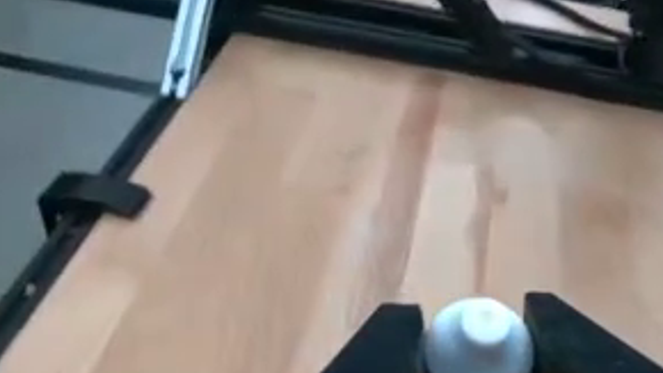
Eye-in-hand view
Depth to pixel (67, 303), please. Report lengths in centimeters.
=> 40.3
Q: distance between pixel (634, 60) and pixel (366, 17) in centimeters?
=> 22.8
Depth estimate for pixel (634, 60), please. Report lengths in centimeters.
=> 59.3
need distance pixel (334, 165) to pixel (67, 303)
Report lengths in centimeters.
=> 19.2
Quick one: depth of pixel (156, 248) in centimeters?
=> 43.8
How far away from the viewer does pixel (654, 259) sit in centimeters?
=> 45.4
